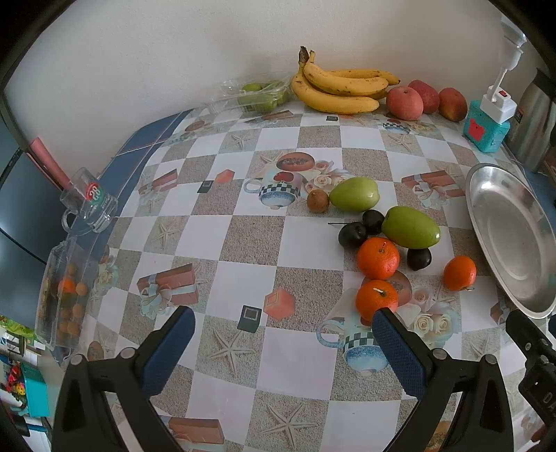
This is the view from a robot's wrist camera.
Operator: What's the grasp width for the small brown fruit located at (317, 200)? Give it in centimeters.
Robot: 2.4 cm
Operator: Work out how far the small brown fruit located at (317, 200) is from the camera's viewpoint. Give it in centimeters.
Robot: 22.1 cm
